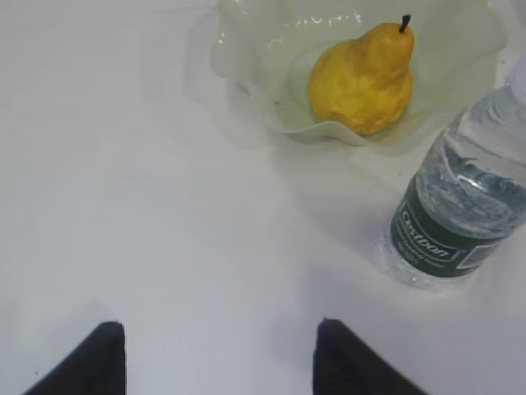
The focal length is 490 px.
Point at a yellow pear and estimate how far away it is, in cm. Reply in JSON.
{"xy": [361, 85], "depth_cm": 34.1}
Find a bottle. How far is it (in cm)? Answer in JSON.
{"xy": [468, 196], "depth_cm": 23.8}
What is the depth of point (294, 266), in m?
0.343
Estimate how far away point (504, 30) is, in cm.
37.1
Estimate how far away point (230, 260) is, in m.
0.349
